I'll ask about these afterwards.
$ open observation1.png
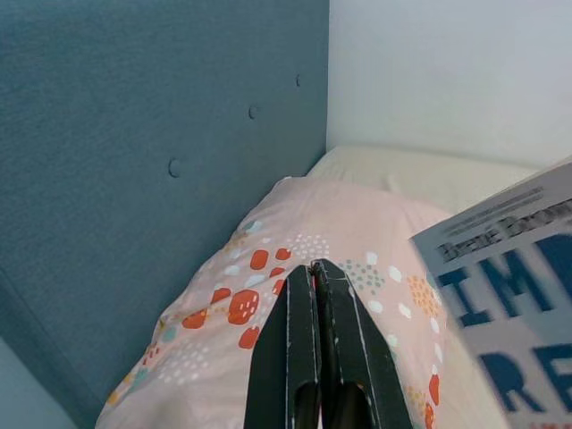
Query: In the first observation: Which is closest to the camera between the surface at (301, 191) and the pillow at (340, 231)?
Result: the pillow at (340, 231)
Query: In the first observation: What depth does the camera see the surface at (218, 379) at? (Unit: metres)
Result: 0.367 m
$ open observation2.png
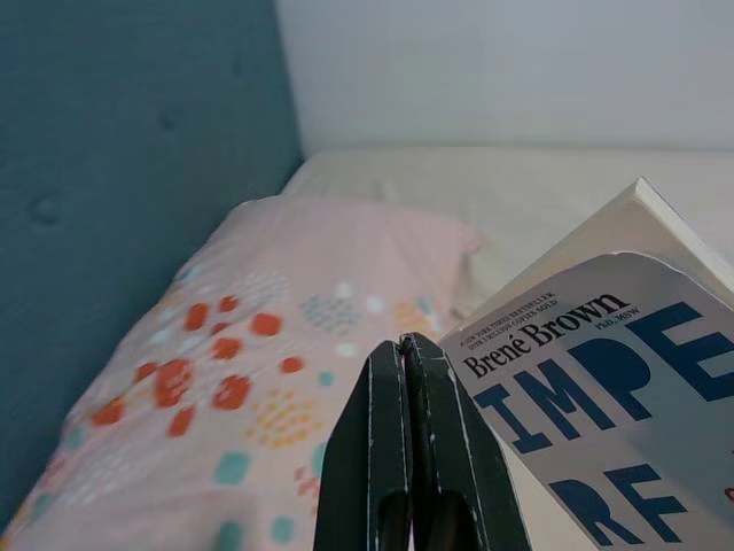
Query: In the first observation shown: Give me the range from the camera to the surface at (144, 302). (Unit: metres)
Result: 0.447 m
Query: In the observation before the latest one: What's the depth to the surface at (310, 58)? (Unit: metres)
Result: 0.802 m
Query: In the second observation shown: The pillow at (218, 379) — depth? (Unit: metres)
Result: 0.409 m
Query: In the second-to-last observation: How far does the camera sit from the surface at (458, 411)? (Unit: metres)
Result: 0.459 m
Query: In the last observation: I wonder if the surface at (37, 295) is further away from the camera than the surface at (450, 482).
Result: yes
